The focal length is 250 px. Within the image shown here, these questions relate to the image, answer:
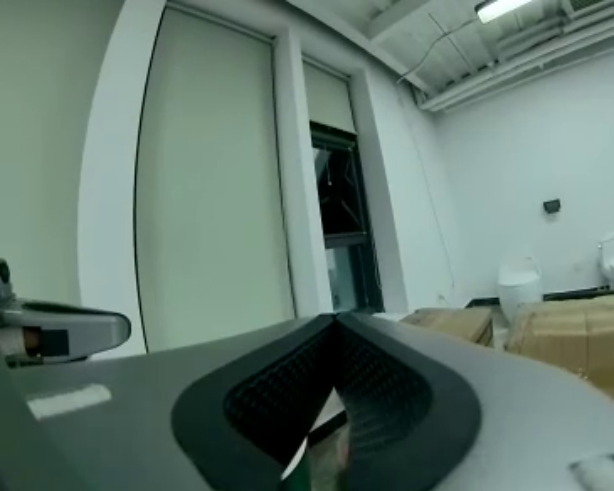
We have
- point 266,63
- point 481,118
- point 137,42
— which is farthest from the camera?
point 481,118

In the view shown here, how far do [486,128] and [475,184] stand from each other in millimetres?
669

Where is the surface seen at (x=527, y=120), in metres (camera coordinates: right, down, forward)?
(2.336, -1.240, 1.880)

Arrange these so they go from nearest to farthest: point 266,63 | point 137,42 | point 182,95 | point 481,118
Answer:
point 137,42 → point 182,95 → point 266,63 → point 481,118

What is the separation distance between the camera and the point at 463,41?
171.0cm

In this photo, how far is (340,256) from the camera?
2.02m

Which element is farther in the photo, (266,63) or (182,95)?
(266,63)

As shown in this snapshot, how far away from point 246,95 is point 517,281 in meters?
2.59

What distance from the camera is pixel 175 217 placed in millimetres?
1108

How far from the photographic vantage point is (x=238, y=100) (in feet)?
4.33

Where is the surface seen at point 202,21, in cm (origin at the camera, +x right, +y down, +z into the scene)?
(-70.6, -134.5, 116.2)

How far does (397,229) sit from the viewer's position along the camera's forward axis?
1.82 m

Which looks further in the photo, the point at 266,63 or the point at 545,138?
the point at 545,138

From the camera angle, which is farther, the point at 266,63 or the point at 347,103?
the point at 347,103

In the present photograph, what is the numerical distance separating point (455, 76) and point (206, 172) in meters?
3.02

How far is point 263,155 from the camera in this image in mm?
1409

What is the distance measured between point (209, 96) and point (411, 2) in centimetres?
165.9

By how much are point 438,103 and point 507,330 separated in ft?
8.03

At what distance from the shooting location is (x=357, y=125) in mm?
1978

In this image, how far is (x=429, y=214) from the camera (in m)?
2.18

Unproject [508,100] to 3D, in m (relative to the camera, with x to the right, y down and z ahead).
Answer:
(2.226, -1.529, 1.973)

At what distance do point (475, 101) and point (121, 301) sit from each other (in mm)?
3527

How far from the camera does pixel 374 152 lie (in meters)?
1.89
